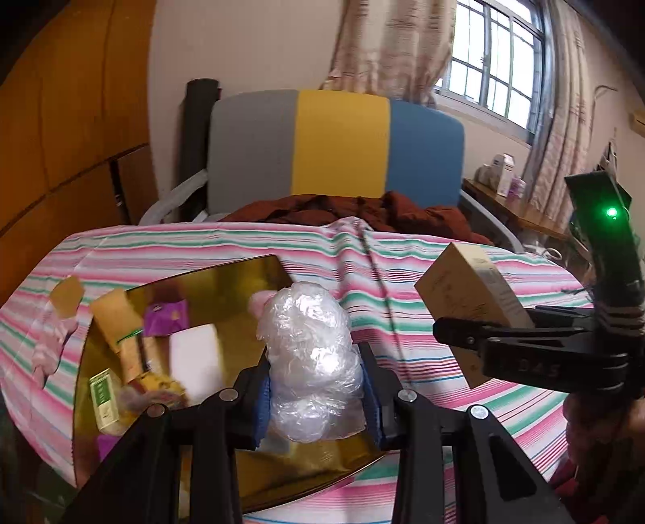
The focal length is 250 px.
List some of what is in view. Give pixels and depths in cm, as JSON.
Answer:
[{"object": "purple packet", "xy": [167, 319], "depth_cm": 26.0}, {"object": "open gold box", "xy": [226, 282], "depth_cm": 32.7}, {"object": "white block", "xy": [194, 355], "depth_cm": 23.5}]

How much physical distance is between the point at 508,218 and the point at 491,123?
28.44 inches

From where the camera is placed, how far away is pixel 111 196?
808 millimetres

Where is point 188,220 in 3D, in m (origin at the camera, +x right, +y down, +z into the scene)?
(-0.633, -0.303, 1.081)

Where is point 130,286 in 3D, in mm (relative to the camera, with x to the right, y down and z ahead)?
(-320, 8, 340)

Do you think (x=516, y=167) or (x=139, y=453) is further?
(x=516, y=167)

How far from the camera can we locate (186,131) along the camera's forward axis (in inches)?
35.03

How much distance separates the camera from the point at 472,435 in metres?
0.053

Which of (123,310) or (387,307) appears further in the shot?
(387,307)

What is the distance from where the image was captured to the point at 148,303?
0.285 m

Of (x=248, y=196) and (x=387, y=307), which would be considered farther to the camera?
(x=248, y=196)

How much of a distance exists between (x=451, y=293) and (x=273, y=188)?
2.996ft

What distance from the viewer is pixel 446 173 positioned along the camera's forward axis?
900mm

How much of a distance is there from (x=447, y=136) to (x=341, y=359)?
3.738ft

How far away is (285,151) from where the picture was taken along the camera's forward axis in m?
0.877

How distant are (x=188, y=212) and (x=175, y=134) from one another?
1.646 ft

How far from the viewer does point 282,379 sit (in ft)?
0.333

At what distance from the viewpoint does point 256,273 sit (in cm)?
33.8
